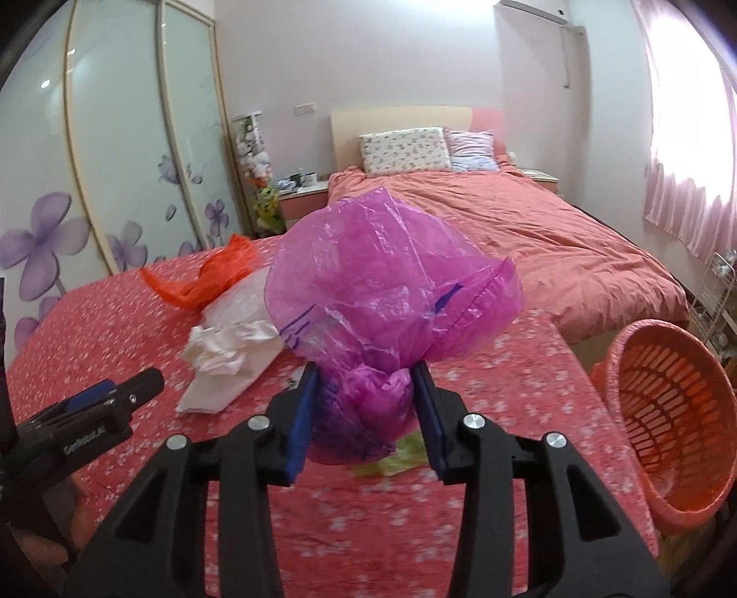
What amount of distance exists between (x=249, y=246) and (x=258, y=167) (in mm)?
1991

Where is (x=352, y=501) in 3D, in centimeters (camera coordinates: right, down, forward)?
(-0.9, 12.5, 14.4)

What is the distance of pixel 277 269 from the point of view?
15.3cm

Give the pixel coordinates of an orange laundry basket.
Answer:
[668, 414]

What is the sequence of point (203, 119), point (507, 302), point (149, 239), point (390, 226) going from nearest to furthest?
point (507, 302) → point (390, 226) → point (149, 239) → point (203, 119)

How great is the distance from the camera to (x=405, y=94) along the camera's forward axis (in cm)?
183.0

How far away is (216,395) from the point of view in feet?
0.685

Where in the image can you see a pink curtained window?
(687,161)

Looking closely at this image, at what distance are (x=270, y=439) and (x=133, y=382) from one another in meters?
0.126

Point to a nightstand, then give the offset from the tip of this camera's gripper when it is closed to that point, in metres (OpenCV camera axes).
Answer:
[300,198], offset (-0.492, -0.790, 1.820)

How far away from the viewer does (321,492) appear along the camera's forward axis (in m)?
0.150

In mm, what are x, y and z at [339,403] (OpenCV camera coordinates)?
(-10, 37, 99)

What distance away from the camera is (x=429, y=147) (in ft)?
6.160

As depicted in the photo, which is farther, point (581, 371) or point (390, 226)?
point (581, 371)

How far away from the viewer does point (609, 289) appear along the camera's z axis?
610 mm

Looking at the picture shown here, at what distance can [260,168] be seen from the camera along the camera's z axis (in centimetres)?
194.7

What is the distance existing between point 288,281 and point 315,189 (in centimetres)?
198.4

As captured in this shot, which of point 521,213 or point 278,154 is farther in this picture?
point 278,154

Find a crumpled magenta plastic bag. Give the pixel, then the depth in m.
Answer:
(387,304), 0.117 m

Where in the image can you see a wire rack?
(714, 295)

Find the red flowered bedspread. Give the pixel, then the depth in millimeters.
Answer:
(415, 529), 124 millimeters

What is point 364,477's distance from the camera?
157mm

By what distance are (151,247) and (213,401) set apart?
1.346m
